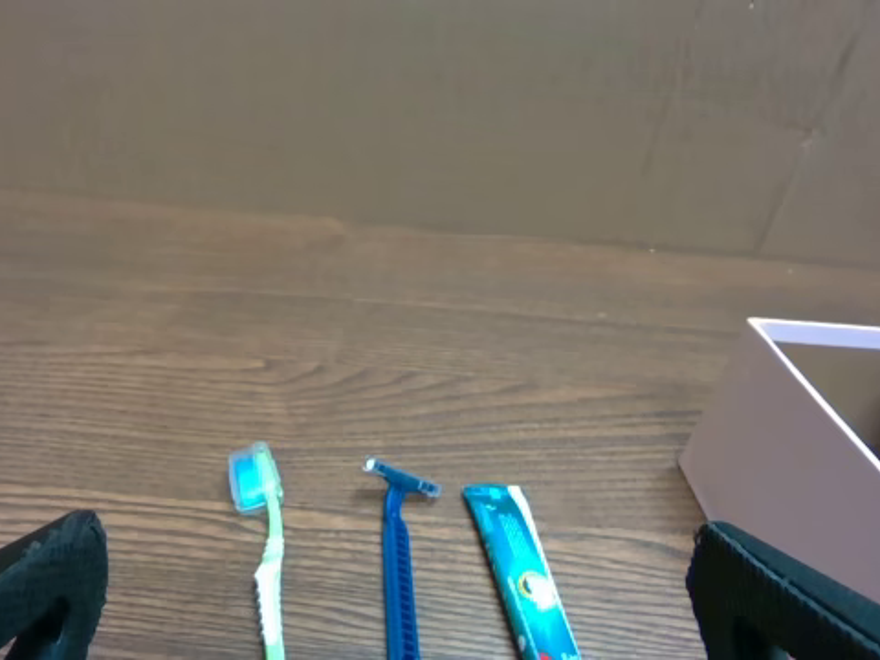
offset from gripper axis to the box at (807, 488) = right: 17 centimetres / down: 10 centimetres
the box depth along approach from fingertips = 12 centimetres
